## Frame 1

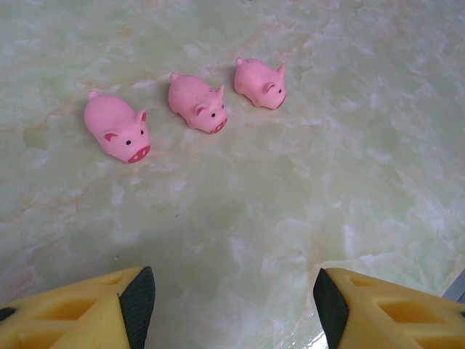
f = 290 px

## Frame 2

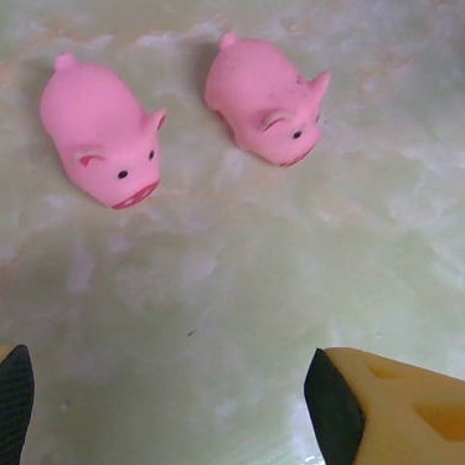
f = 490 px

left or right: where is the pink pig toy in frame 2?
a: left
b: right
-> a
